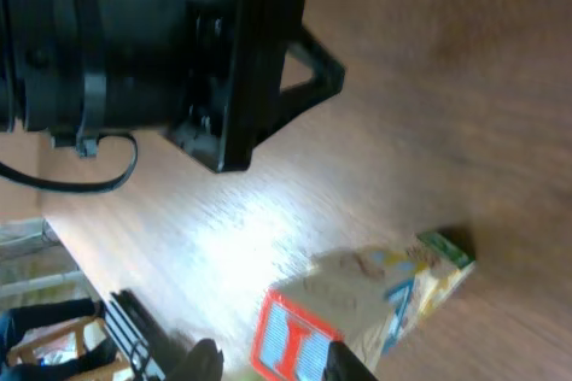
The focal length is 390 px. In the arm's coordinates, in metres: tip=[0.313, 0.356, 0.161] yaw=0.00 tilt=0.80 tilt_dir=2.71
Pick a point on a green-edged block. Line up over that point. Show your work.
Green-edged block: pixel (444, 252)
Going straight down, the gripper lands at: (441, 271)
Offset right in the image: about -0.011 m
Offset up in the image: about 0.002 m
Image right, in the arm's axes = (cos(yaw), sin(yaw)) = (cos(0.00), sin(0.00)) = (1.000, 0.000)
Image up, in the arm's axes = (-sin(yaw), cos(yaw)) = (0.000, 1.000)
Move = offset right * image right + offset up * image up = -0.011 * (1.000, 0.000) + 0.002 * (0.000, 1.000) = (-0.011, 0.002) m
Goal = tip + move = (0.313, 0.356) + (-0.011, 0.002) = (0.302, 0.358) m
Length of the move = sqrt((-0.011)^2 + 0.002^2) = 0.011 m
Already lined up (within 0.02 m)? 0.011 < 0.02, so yes
